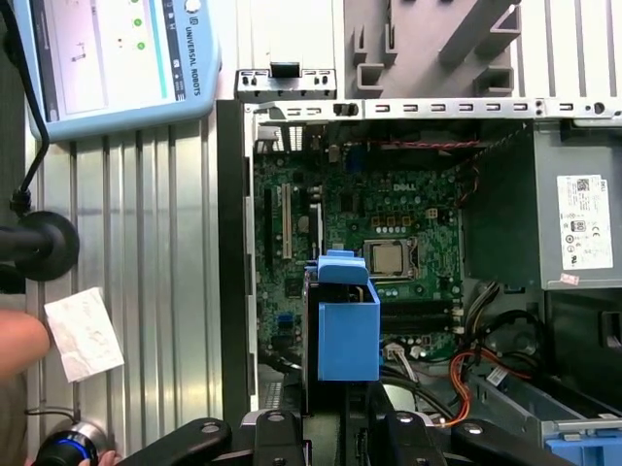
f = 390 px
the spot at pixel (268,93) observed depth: 13.2 in
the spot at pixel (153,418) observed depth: 17.8 in
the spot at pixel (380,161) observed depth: 14.6 in
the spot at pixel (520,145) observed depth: 13.2 in
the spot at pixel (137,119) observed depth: 17.0 in
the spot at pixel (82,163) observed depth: 18.1 in
